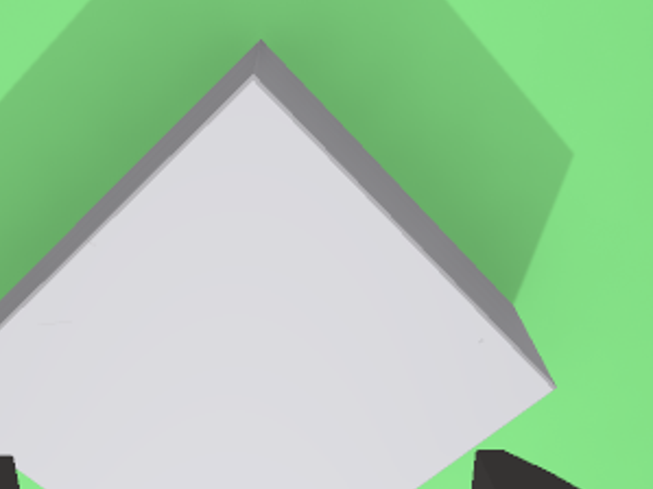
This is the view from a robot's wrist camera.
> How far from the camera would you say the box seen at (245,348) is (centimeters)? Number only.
19.1
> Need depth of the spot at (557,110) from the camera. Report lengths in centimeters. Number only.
21.7
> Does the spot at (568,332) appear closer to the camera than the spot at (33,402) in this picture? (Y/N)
N
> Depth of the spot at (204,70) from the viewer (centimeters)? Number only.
21.0
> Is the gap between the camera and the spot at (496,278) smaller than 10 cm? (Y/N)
N
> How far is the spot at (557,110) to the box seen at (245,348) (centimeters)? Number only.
10.1
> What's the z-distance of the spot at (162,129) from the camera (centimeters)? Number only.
21.5
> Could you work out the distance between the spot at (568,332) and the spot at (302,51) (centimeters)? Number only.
11.2
